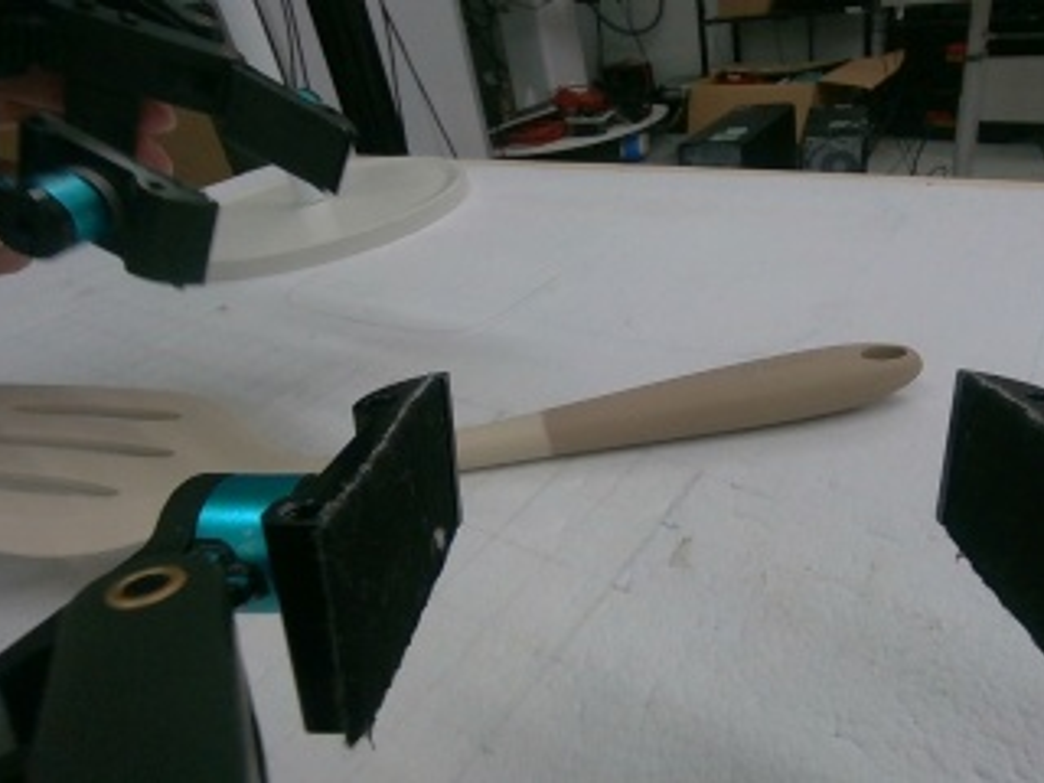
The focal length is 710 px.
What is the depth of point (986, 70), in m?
1.66
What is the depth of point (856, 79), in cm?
240.4
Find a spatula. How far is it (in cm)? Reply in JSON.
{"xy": [63, 458], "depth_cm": 20.4}
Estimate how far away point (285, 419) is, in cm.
26.6
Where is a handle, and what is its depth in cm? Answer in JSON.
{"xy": [820, 383], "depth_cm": 21.2}
